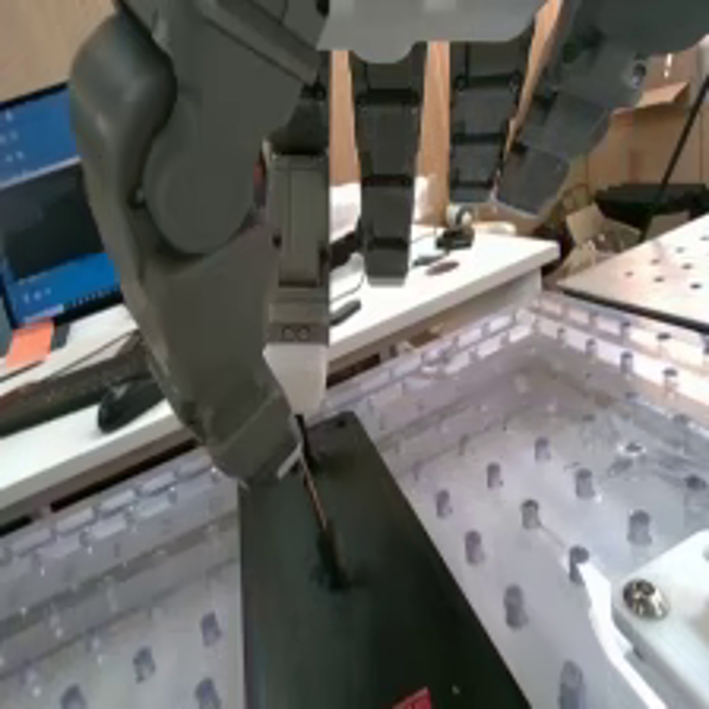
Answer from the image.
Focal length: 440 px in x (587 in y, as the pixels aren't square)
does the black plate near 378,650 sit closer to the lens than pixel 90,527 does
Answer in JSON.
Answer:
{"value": true}
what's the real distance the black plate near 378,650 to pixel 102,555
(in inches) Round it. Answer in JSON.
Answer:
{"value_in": 7}
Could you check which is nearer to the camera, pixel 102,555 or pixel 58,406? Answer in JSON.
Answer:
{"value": "pixel 102,555"}
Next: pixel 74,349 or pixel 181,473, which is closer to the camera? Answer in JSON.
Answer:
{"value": "pixel 181,473"}
